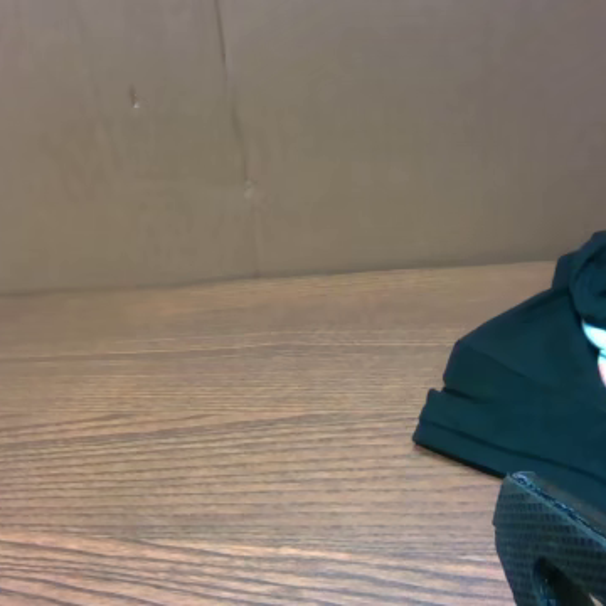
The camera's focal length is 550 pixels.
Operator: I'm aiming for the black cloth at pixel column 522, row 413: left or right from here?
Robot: right
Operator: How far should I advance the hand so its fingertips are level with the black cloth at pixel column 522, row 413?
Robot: 0.227 metres
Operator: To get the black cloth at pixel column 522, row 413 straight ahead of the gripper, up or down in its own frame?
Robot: down
